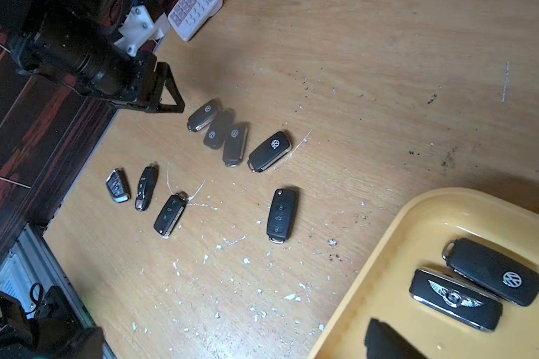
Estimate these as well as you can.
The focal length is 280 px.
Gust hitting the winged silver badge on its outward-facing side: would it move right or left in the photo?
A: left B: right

A

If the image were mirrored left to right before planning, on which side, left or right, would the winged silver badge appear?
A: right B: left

B

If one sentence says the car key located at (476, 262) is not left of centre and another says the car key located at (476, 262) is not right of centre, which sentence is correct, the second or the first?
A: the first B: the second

A

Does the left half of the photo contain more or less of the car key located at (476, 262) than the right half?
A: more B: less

B

